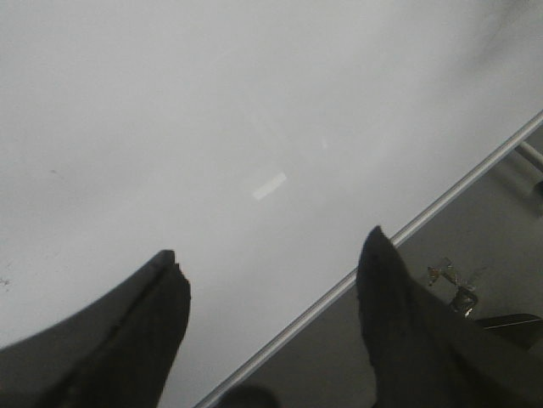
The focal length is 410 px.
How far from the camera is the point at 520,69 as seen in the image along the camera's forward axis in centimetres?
43.2

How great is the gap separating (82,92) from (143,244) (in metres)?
0.12

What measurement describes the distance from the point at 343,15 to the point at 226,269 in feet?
0.74

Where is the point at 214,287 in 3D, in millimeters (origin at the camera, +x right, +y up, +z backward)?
(-50, -88, -359)

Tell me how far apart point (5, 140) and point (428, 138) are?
1.153ft

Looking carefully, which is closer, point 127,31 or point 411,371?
point 411,371

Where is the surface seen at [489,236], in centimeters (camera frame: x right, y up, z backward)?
(58.0, -13.8, -112.1)

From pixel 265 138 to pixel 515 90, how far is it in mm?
294

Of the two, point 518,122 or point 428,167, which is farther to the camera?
point 518,122

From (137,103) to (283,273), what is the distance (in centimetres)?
20.7

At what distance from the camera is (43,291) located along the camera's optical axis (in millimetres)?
288

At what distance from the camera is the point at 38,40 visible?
0.23 metres

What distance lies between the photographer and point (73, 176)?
26.9 centimetres

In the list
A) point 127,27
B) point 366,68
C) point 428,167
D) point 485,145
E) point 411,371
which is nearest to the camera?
point 411,371

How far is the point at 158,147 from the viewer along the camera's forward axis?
0.950 ft

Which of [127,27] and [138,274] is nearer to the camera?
[138,274]

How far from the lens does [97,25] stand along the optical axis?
0.800 ft

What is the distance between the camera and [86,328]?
7.6 cm

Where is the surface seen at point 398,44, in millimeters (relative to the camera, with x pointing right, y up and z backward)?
(105, 117, -348)

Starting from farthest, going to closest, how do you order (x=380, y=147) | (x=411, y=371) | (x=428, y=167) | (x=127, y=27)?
(x=428, y=167), (x=380, y=147), (x=127, y=27), (x=411, y=371)

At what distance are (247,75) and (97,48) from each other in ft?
0.33

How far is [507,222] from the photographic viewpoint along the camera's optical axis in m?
1.13

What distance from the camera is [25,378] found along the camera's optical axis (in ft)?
0.20
